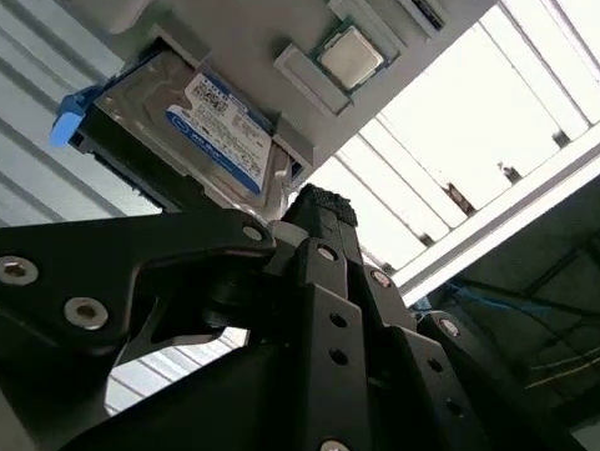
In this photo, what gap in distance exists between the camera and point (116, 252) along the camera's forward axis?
3.36 inches

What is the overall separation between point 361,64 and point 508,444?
264mm

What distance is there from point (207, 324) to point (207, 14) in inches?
10.23

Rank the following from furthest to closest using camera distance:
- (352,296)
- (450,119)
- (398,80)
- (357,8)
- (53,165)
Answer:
(53,165) → (450,119) → (398,80) → (357,8) → (352,296)

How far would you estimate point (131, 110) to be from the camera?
8.16 inches

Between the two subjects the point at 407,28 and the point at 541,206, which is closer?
the point at 407,28

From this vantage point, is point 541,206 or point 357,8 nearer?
point 357,8

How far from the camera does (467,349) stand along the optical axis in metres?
0.111

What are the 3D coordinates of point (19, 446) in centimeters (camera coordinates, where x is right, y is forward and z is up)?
(-3.7, 6.2, -2.9)

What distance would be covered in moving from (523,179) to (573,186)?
0.037 m

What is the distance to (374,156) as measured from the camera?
0.366m

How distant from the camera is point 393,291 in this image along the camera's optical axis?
12.5cm

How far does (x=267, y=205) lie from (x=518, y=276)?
130.9 centimetres

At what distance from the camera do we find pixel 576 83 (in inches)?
13.27

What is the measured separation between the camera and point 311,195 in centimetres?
16.2

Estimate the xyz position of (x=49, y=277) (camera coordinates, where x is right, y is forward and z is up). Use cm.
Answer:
(-3.8, 7.3, -0.8)

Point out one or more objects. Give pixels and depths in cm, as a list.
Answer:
- small chip [349,56]: 31.4 cm
- disk [211,123]: 26.4 cm

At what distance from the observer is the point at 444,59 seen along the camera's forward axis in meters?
0.331
